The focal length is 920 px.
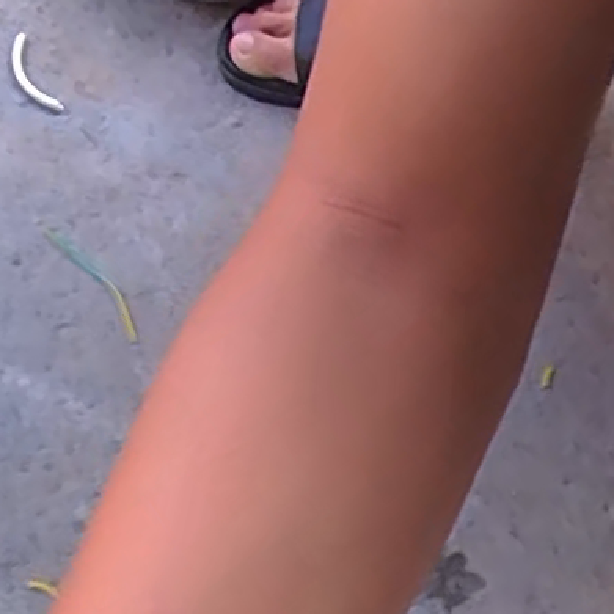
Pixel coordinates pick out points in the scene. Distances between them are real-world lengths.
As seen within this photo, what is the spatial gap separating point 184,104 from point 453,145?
44.8 centimetres

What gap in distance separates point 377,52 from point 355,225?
1.81 inches

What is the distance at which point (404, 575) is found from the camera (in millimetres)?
250

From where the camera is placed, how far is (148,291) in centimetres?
56.5

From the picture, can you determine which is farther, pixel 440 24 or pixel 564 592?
pixel 564 592

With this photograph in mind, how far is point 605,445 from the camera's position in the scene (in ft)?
1.806

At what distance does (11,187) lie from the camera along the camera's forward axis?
59.3 cm

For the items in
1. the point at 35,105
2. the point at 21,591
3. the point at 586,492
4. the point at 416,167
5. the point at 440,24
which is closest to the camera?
the point at 440,24

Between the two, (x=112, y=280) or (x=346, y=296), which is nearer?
(x=346, y=296)

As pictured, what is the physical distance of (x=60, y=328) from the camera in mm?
550

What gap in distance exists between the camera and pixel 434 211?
0.788 ft

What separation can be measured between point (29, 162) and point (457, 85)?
1.459ft

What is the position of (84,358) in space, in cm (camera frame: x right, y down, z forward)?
(-13.3, 3.1, 54.4)

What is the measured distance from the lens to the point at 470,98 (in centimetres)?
22.1

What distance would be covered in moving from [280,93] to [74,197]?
0.161 m

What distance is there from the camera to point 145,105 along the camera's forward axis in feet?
2.098

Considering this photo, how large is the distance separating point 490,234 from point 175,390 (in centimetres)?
9.5

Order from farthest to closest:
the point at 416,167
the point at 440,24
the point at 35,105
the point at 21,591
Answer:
the point at 35,105 > the point at 21,591 > the point at 416,167 > the point at 440,24

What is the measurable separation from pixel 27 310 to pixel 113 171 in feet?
0.381

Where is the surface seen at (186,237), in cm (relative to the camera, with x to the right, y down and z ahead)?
(-7.8, -4.5, 58.9)

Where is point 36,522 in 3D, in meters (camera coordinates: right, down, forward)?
(-0.146, 0.116, 0.494)

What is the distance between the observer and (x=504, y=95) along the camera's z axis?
22.2 centimetres
